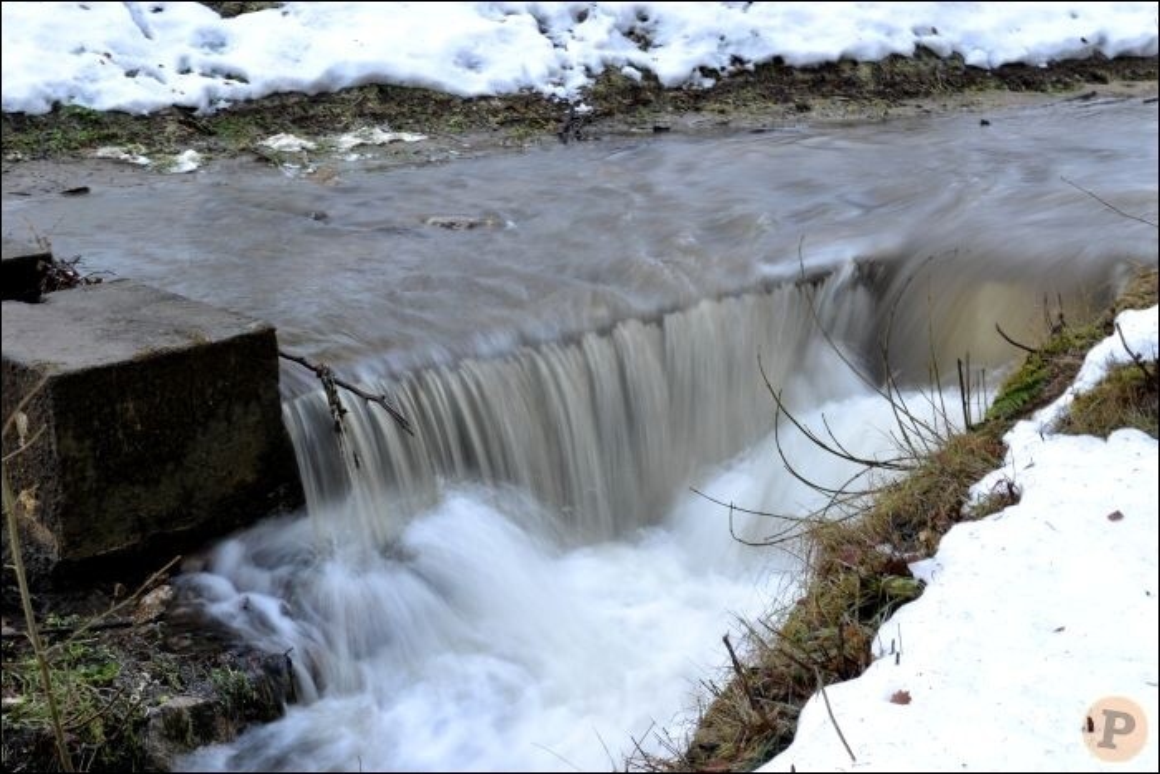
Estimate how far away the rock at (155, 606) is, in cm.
414.5
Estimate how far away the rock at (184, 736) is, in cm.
364.1
